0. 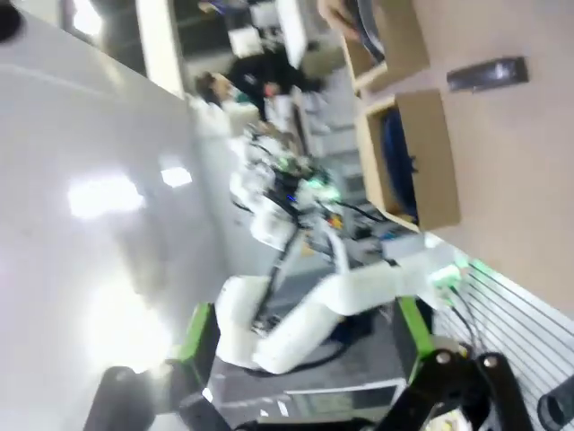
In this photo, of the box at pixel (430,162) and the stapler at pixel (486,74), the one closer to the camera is the stapler.
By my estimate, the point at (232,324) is 88 cm from the camera.
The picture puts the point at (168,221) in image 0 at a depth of 397 cm.
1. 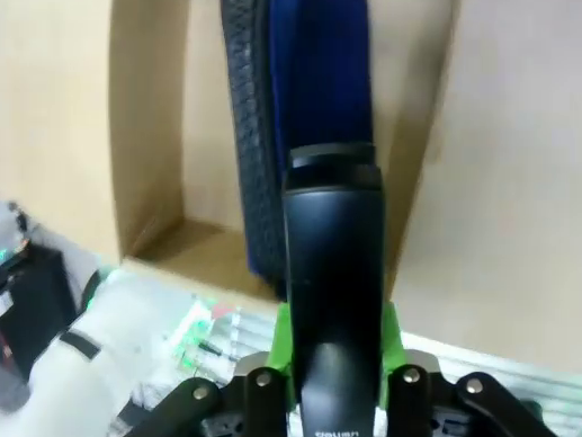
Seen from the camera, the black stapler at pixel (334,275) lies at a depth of 11 cm.
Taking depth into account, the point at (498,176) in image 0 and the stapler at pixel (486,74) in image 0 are 15 cm apart.
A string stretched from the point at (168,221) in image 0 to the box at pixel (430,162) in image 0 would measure 390 cm.
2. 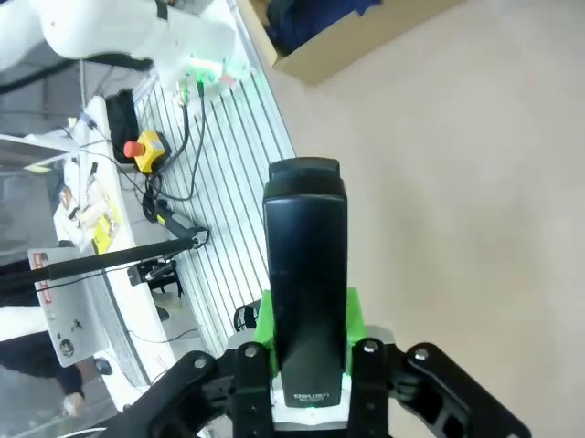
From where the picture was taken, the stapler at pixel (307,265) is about 11 cm away.
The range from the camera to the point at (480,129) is 29 cm.
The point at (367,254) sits 37 cm from the camera.
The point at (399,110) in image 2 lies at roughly 33 cm from the camera.
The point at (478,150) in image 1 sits 25 cm from the camera.
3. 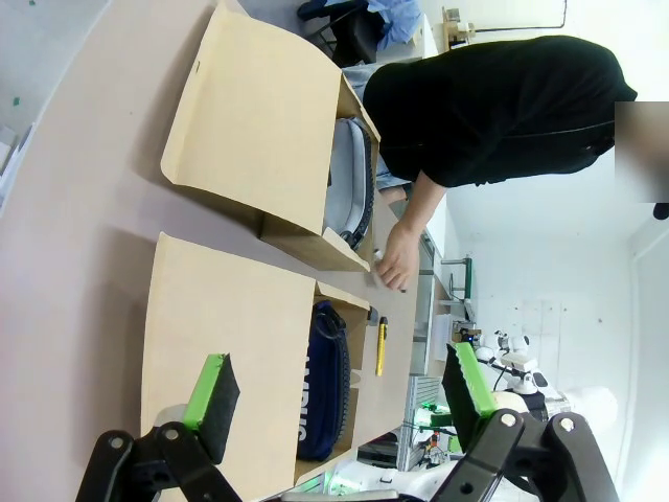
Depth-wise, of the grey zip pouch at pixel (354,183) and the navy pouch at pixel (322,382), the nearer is the navy pouch.
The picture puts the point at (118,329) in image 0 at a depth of 229 cm.
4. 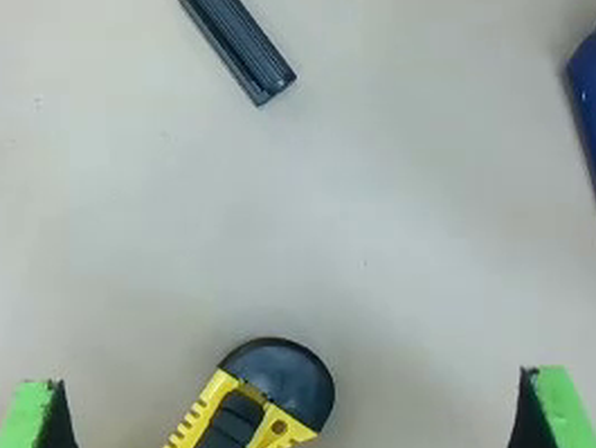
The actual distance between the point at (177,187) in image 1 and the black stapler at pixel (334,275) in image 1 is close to 24 cm.
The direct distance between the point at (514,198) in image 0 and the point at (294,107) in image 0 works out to 206 cm.
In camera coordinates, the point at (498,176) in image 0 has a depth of 39 cm.
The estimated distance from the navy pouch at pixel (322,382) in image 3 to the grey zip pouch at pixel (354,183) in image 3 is 29 cm.
